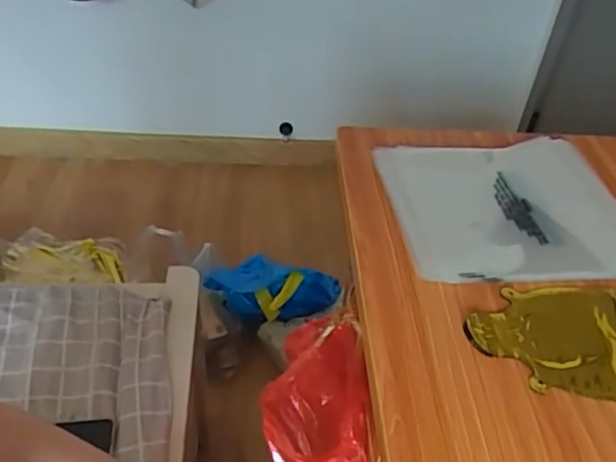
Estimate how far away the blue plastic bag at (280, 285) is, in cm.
132.4
